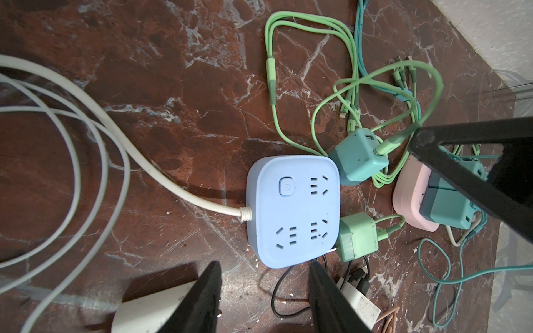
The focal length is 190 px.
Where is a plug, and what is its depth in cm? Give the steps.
Position in the image: (354, 156)
Edges: (345, 138), (368, 177)
Size in the image = sqrt((368 - 345)^2 + (177 - 138)^2) = 45 px
True size ≈ 4.3 cm
Distance = focal length * true size / size in the image = 190 * 4.3 / 45 = 18.2 cm
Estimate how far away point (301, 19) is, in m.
0.206
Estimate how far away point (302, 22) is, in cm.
20.7
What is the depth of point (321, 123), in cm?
22.5
